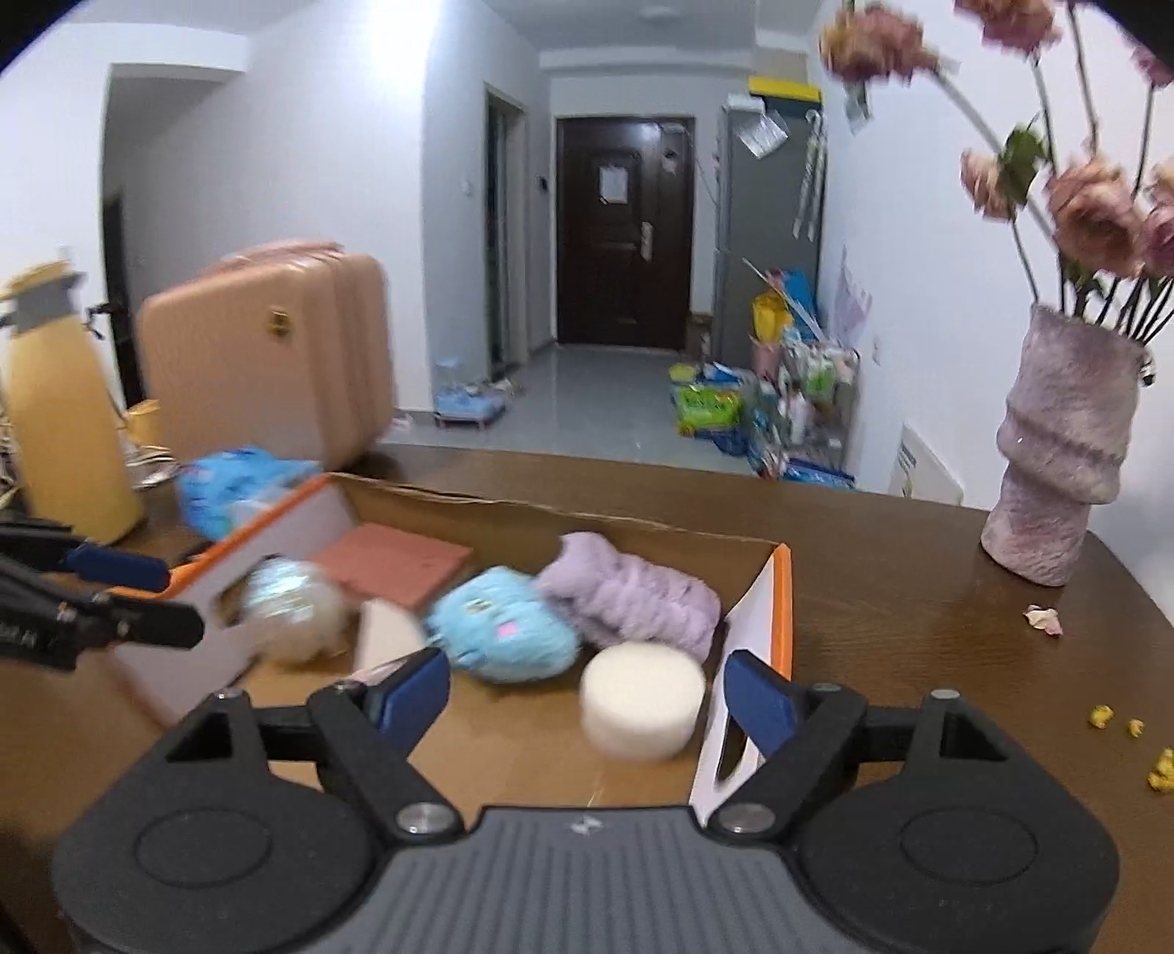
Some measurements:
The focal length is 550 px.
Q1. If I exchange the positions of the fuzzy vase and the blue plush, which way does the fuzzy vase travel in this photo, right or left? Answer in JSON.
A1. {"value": "left"}

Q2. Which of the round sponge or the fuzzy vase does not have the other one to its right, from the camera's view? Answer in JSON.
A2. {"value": "the fuzzy vase"}

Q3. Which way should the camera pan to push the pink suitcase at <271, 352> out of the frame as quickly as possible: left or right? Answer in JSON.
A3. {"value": "right"}

